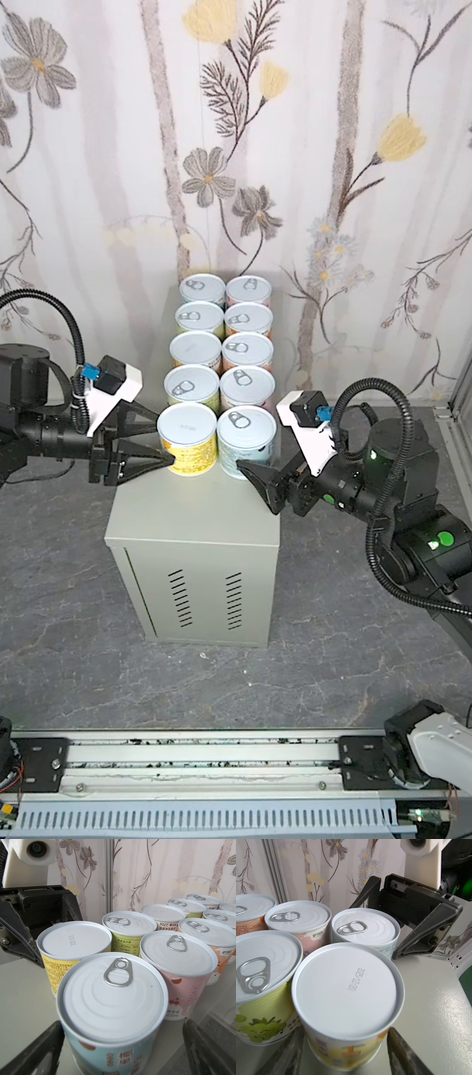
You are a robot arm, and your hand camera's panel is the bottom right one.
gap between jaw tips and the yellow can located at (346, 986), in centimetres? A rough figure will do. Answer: approximately 3 centimetres
